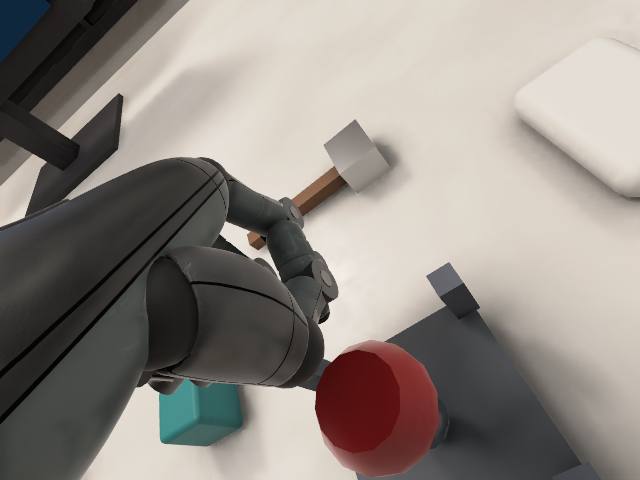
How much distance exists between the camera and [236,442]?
1.153 feet

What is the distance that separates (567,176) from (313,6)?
58.1 cm

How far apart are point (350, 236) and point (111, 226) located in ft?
1.051

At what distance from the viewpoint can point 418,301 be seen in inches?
12.56

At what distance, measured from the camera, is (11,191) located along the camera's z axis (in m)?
1.285

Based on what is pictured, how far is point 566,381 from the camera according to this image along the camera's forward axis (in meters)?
0.241

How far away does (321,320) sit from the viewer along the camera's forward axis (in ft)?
0.594

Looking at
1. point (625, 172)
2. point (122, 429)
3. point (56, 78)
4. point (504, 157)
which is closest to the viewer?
point (625, 172)

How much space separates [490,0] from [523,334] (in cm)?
39.6

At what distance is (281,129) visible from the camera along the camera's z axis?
556 millimetres

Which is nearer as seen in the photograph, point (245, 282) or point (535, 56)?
point (245, 282)

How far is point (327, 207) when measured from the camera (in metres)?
0.430

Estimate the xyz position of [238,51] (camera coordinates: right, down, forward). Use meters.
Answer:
(-0.170, -0.393, 0.780)

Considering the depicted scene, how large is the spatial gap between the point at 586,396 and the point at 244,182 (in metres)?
0.454

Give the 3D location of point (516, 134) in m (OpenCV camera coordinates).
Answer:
(0.180, -0.097, 0.342)

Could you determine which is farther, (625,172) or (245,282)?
(625,172)

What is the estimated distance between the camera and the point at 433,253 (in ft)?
1.089

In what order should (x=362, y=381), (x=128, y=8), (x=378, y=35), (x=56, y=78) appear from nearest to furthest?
(x=362, y=381)
(x=378, y=35)
(x=128, y=8)
(x=56, y=78)

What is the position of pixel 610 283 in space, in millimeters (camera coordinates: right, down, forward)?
(196, 29, 252)

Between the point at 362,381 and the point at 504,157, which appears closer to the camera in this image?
the point at 362,381

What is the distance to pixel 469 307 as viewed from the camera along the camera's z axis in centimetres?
24.1

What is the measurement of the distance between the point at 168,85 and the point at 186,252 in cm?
97.1

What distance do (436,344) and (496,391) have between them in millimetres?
44
